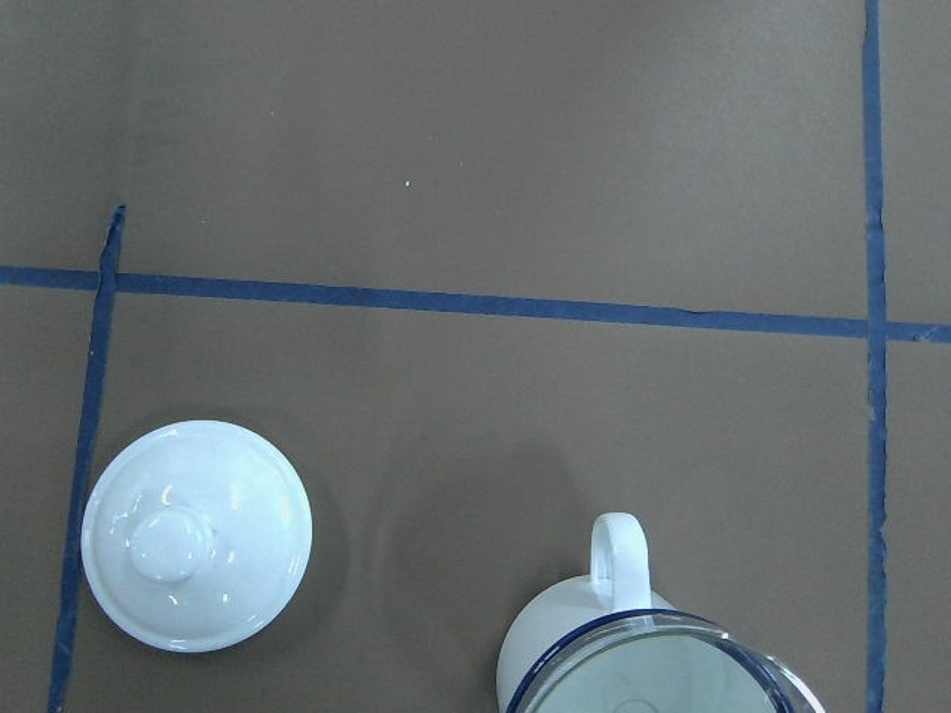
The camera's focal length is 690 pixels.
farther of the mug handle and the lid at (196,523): lid
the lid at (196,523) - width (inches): 4
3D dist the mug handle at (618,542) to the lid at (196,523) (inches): 8
